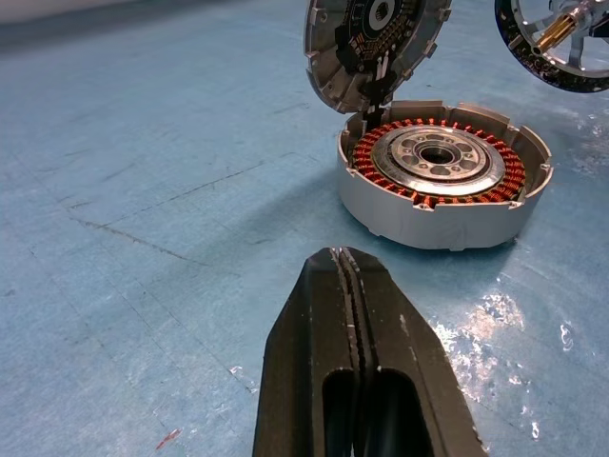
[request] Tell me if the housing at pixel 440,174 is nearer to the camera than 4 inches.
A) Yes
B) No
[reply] B
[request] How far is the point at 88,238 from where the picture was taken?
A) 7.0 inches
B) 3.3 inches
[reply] A
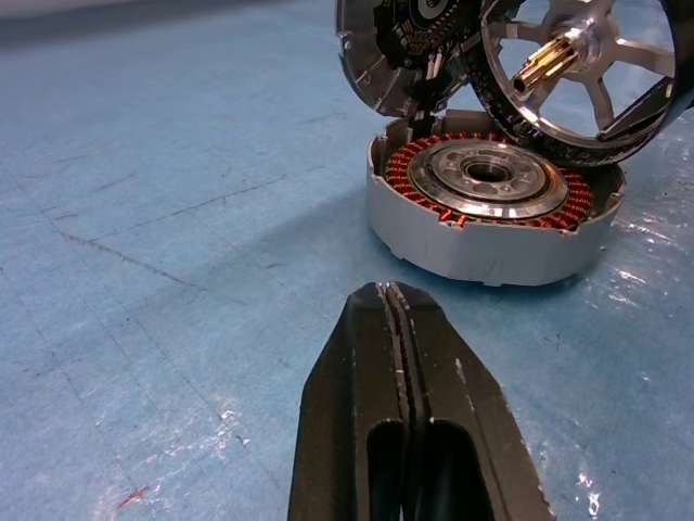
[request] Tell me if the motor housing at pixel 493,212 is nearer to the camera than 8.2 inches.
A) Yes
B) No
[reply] A
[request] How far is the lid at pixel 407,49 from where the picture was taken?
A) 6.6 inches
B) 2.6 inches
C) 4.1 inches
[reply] A
